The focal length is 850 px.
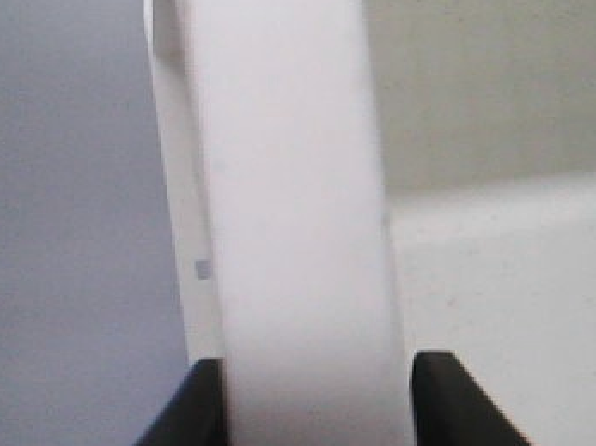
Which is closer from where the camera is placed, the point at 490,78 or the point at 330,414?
the point at 330,414

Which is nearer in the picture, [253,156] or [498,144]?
[253,156]

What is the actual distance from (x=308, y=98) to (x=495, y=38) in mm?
233

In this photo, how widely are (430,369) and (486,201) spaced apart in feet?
0.656

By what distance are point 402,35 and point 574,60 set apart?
2.60 inches

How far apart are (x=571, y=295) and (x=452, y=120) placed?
7.7cm

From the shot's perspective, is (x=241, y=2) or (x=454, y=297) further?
(x=454, y=297)

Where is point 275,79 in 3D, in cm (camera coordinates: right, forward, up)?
(-0.2, 9.0, 1.5)

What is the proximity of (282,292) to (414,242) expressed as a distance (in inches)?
8.51

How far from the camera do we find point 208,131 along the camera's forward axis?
0.091 metres

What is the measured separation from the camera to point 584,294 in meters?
0.304

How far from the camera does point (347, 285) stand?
0.297 ft

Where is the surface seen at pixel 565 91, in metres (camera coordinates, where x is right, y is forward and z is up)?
(0.099, 0.310, 0.049)

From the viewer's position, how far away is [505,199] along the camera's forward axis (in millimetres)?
303

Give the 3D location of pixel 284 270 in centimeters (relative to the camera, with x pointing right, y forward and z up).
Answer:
(-0.1, 9.0, -0.5)

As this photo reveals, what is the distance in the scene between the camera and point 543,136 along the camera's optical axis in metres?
0.307

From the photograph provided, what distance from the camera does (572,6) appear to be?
311 millimetres

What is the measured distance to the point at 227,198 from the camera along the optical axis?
0.296ft

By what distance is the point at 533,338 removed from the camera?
0.301 meters

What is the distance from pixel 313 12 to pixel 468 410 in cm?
4.9

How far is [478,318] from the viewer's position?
30.0 centimetres
